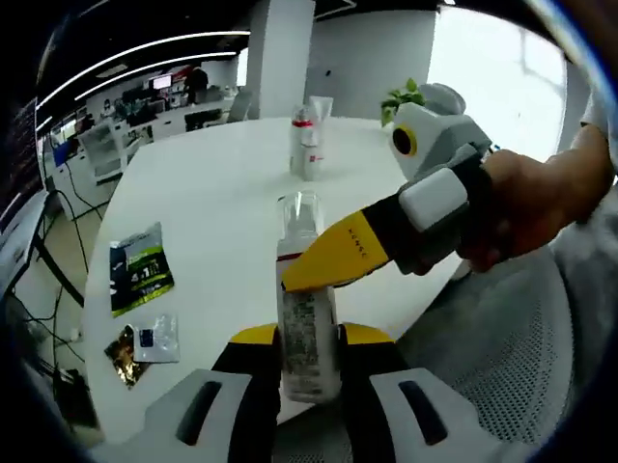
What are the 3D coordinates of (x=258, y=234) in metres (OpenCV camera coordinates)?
(-0.082, 0.005, 0.301)

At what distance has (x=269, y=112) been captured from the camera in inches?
100.08

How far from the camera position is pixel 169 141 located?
0.73 metres

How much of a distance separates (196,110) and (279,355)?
2735 mm

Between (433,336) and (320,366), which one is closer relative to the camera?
(320,366)

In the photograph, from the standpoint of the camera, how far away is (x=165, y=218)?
310 mm

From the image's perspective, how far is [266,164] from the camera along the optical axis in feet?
1.67

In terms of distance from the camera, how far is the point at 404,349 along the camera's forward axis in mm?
181

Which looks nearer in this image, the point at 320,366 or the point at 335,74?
the point at 320,366

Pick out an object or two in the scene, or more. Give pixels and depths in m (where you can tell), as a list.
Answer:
- white bench [221, 212]: 0.336 m
- green-and-black sachet [140, 278]: 0.205 m
- small crinkled foil packet [145, 342]
- red band [289, 258]

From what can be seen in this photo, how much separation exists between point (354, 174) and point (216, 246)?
381 millimetres

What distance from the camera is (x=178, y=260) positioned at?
0.24 metres

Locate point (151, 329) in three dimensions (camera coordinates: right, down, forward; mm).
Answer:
(-187, 114, 161)

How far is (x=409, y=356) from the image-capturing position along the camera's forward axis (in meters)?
0.17

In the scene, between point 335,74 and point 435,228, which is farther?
point 335,74

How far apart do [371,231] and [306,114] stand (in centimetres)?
39.2

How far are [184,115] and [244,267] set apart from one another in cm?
234.1

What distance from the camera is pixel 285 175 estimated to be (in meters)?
0.46
